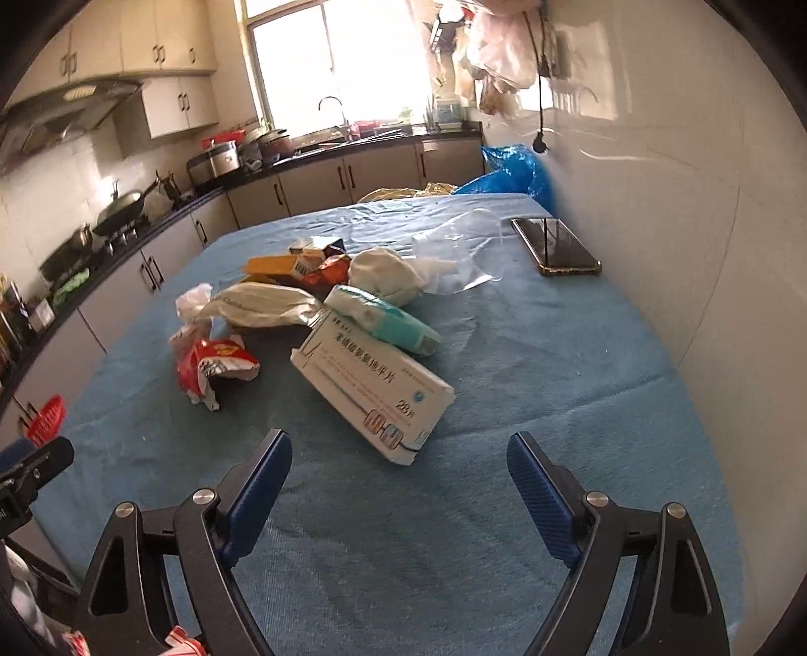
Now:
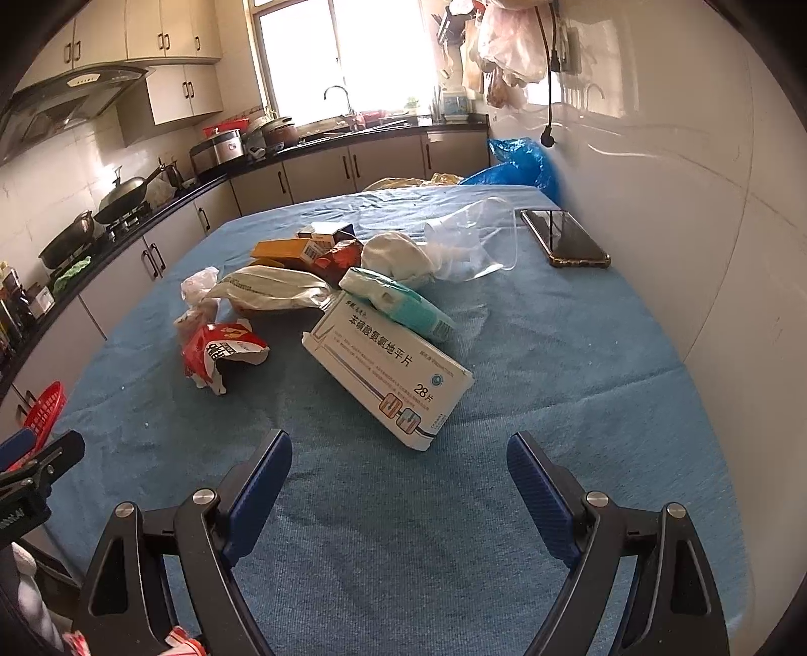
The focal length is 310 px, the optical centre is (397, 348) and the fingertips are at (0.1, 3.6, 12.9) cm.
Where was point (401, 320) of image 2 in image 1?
[384, 337]
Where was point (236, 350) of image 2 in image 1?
[228, 367]
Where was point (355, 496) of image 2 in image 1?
[341, 510]
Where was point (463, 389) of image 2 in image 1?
[444, 405]
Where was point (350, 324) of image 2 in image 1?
[335, 341]
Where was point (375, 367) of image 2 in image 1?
[359, 384]
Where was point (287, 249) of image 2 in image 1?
[277, 265]
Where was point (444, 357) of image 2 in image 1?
[425, 373]
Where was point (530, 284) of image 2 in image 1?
[520, 294]
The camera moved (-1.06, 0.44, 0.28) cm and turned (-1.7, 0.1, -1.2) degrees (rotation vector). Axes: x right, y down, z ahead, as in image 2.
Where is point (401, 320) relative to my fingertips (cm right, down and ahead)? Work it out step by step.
Match in image 1: (384, 337)
Lens distortion: small
With the camera's turn undone = (384, 337) rotated by (1.7, -0.1, 1.2) degrees = (384, 328)
Disparity in x = 384 − 401 = -17 px
Pixels from centre = 384 − 397 = -13 px
Depth = (focal length × move right − pixels from centre × move ahead) / disparity = (310 × (-1.06) − (-13) × 0.28) / (-17) = (-328.6 − (-3.64)) / (-17) = -324.96 / (-17) = 19.1 cm
Right of the camera = (x − centre x) × depth / focal length = (401 − 397) × 19.1 / 310 = 0.2 cm
Down from the camera = (y − centre y) × depth / focal length = (320 − 348) × 19.1 / 310 = -1.7 cm
Offset = (right, down, depth) − fingertips = (0.2, -1.7, 19.1) − (0.1, 3.6, 12.9) = (0.1, -5.3, 6.2) cm
Between the fingers? no
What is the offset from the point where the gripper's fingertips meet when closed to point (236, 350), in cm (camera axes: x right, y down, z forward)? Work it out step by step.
Match in image 1: (228, 367)
Lens distortion: too large to triangulate
Depth ≈ 21.6 cm
Right of the camera ≈ -12.4 cm
Down from the camera ≈ 0.2 cm
Offset = (right, down, depth) − fingertips = (-12.4, 0.2, 21.6) − (0.1, 3.6, 12.9) = (-12.5, -3.4, 8.7) cm
Between the fingers? no
